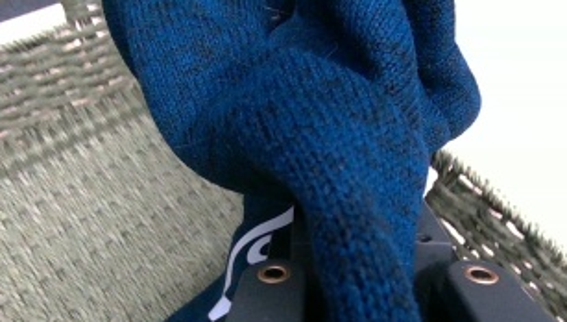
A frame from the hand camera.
> Which is nearer in depth, the spot at pixel column 560, row 134 or the spot at pixel column 407, row 141?
The spot at pixel column 407, row 141.
> Can you tell how far the spot at pixel column 48, row 91 is from the camera?
299 mm.
> Looking at this photo, what's the depth of the spot at pixel column 510, row 130?
337 mm.
> Tell me the distance between the spot at pixel column 63, row 160 and the spot at pixel column 205, row 37.
232 mm.
